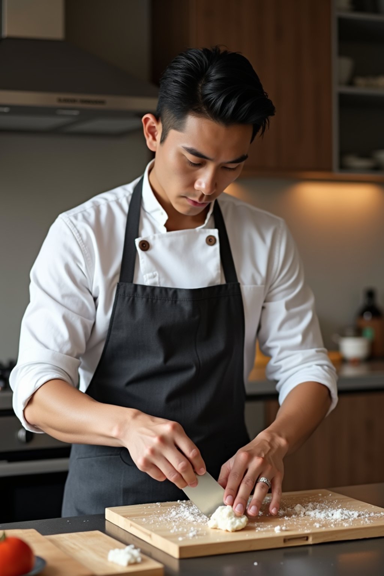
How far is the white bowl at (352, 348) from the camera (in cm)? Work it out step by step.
Opposite edges: (338, 348), (370, 348)
Real size ≈ 13.0 cm
Apparent size = 370 - 338 = 32 px
Focal length ≈ 750 px
Distance from the camera = focal length × real size / apparent size = 750 × 13.0 / 32 = 304.7 cm
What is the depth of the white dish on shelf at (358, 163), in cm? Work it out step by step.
Opposite edges: (341, 161), (375, 164)
Real size ≈ 14.1 cm
Apparent size = √((375 - 341)² + (164 - 161)²) = 34 px
Distance from the camera = focal length × real size / apparent size = 750 × 14.1 / 34 = 311.0 cm
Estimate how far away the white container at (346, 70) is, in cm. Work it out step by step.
Opposite edges: (345, 56), (345, 85)
Real size ≈ 11.8 cm
Apparent size = 85 - 56 = 29 px
Distance from the camera = focal length × real size / apparent size = 750 × 11.8 / 29 = 305.2 cm
